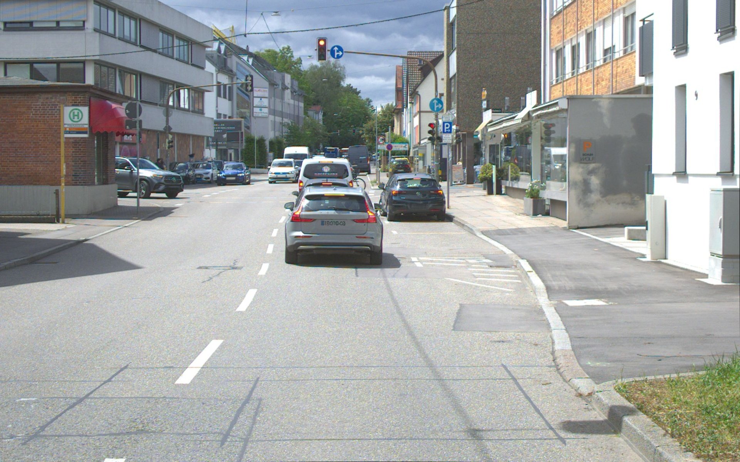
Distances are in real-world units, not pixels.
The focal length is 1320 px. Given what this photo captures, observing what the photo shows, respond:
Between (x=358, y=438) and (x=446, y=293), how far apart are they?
36.3 ft

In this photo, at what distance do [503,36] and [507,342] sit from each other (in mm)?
59489

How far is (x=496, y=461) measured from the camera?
25.0ft

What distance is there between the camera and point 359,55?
54728 millimetres

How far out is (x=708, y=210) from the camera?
22.3m

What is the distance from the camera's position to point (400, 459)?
770 centimetres

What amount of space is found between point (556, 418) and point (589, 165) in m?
25.5

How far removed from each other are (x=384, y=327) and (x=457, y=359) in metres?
2.91

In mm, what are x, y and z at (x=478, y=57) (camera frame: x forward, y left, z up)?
(71733, -6056, 9127)

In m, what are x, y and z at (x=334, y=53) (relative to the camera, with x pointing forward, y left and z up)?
(54.20, 1.34, 7.06)

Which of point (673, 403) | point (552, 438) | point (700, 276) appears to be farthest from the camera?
point (700, 276)

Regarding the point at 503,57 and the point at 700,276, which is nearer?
the point at 700,276

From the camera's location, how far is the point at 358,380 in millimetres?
10898

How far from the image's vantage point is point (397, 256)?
92.0 feet

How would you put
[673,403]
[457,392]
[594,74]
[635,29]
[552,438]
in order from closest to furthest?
[552,438]
[673,403]
[457,392]
[635,29]
[594,74]

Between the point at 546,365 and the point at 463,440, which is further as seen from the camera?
the point at 546,365

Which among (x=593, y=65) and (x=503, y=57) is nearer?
(x=593, y=65)

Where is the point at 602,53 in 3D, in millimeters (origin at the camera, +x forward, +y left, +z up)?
(46850, -8334, 6107)

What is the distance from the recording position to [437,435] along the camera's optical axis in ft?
27.5

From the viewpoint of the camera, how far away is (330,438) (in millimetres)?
8445

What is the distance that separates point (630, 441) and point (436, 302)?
9933 millimetres

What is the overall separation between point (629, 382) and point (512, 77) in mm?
62424

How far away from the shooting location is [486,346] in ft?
43.5
